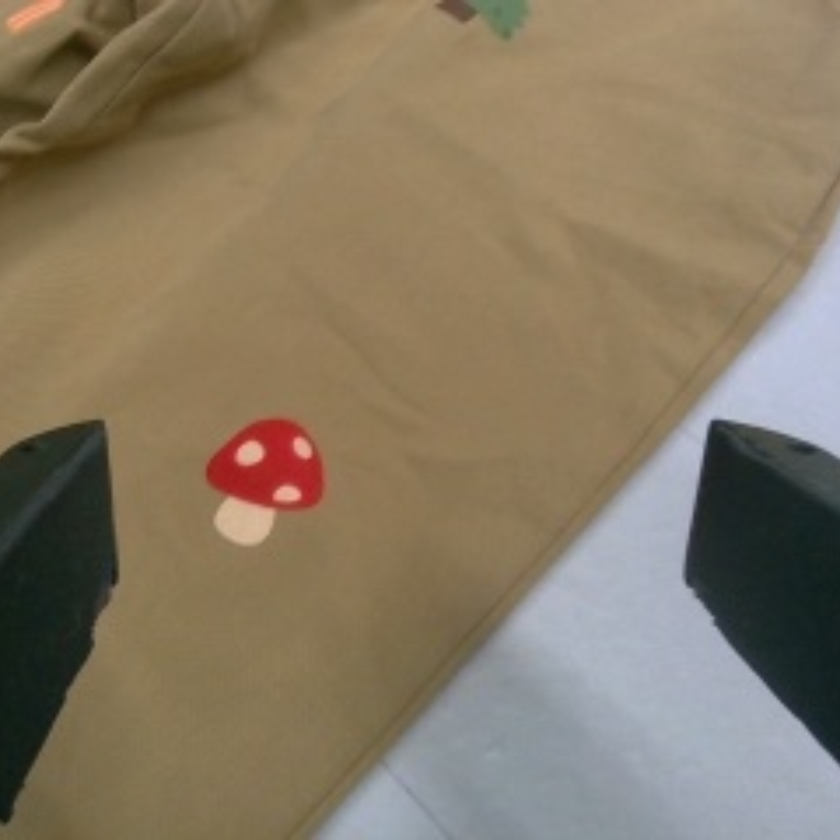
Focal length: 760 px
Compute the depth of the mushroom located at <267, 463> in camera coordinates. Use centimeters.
16.2 cm
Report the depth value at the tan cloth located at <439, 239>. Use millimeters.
193 mm
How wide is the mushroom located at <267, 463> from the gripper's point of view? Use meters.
0.024 m
